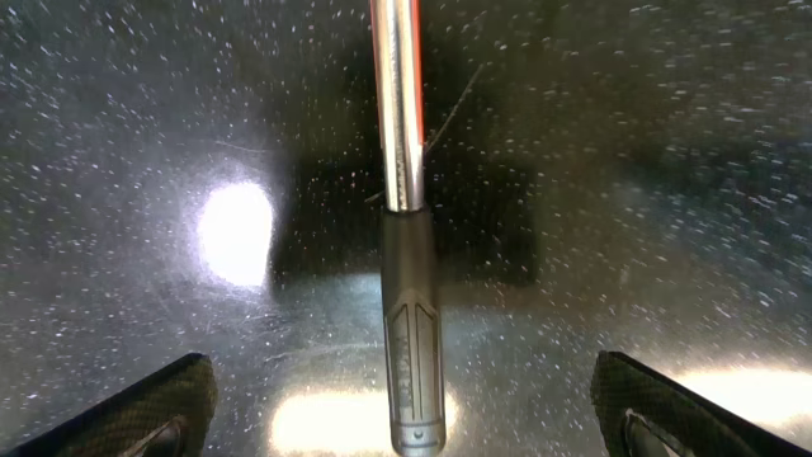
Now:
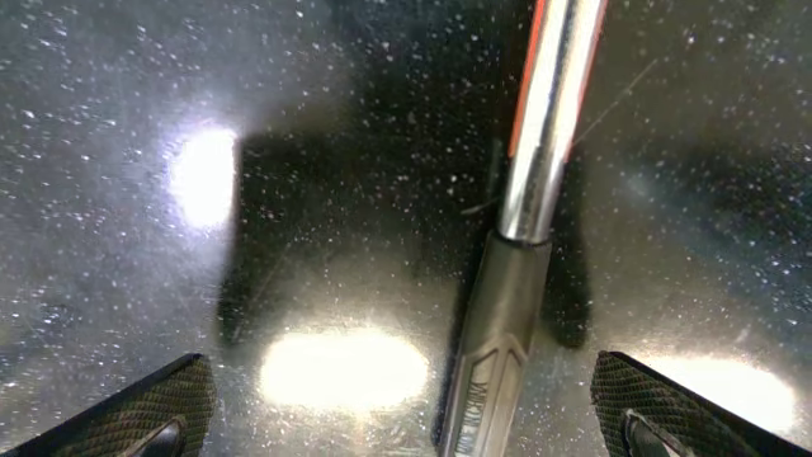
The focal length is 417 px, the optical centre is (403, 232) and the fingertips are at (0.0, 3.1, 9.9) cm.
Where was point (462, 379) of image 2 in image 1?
[389, 338]
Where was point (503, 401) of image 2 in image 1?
[424, 351]
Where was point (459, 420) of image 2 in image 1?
[395, 376]
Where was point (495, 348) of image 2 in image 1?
[404, 303]
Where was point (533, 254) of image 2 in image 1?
[415, 220]
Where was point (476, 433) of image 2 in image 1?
[410, 385]
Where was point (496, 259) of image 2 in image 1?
[389, 230]
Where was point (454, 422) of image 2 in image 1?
[392, 379]
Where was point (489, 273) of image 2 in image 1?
[387, 243]
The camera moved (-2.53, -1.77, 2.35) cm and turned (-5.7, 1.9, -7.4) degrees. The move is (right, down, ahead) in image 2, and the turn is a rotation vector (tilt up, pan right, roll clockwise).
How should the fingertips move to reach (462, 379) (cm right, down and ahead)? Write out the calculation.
In image 1: (389, 338)
Lens distortion: small
With the camera's turn undone = (389, 338) rotated by (5.7, -1.9, 7.4) degrees = (365, 292)
Disparity in x = 365 - 462 = -97 px
Pixels from centre = 365 - 403 = -38 px
Depth = (focal length · move right - pixels from centre · move ahead) / disparity = (417 · (-2.53) - (-38) · 2.35) / (-97) = (-1055.01 - (-89.3)) / (-97) = -965.71 / (-97) = 10.0 cm
Right of the camera = (x - centre x) · depth / focal length = (462 - 403) · 10.0 / 417 = 1.4 cm
Down from the camera = (y - centre y) · depth / focal length = (379 - 232) · 10.0 / 417 = 3.5 cm
Offset = (right, down, depth) - fingertips = (1.4, 3.5, 10.0) - (0.0, 3.1, 9.9) = (1.4, 0.4, 0.1) cm
Would the fingertips close on that exact spot? yes
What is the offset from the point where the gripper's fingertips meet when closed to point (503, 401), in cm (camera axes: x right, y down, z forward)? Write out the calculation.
In image 1: (424, 351)
Lens distortion: small
With the camera's turn undone = (424, 351) rotated by (5.7, -1.9, 7.4) degrees = (397, 308)
Disparity in x = 397 - 503 = -106 px
Pixels from centre = 397 - 403 = -6 px
Depth = (focal length · move right - pixels from centre · move ahead) / disparity = (417 · (-2.53) - (-6) · 2.35) / (-106) = (-1055.01 - (-14.1)) / (-106) = -1040.91 / (-106) = 9.8 cm
Right of the camera = (x - centre x) · depth / focal length = (503 - 403) · 9.8 / 417 = 2.4 cm
Down from the camera = (y - centre y) · depth / focal length = (401 - 232) · 9.8 / 417 = 4.0 cm
Offset = (right, down, depth) - fingertips = (2.4, 4.0, 9.8) - (0.0, 3.1, 9.9) = (2.4, 0.9, -0.1) cm
Would the fingertips close on that exact spot? maybe
